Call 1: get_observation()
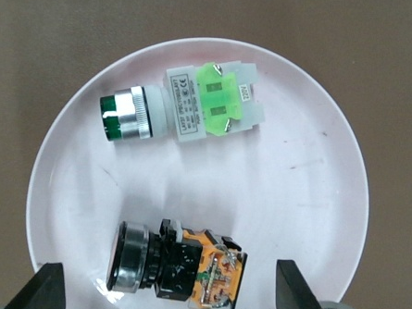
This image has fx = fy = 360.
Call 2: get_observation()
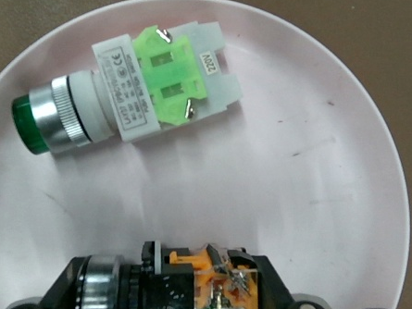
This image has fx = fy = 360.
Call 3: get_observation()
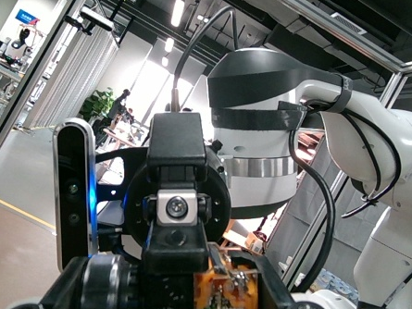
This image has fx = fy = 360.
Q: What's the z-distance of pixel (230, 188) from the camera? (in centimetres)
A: 37.7 centimeters
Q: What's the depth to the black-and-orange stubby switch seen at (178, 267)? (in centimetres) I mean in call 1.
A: 18.0 centimeters
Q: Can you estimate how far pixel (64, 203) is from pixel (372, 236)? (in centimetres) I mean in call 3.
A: 63.9 centimeters
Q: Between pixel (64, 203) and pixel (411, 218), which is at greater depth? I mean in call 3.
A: Pixel (411, 218)
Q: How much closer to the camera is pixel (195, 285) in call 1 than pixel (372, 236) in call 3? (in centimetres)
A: 48.5 centimeters
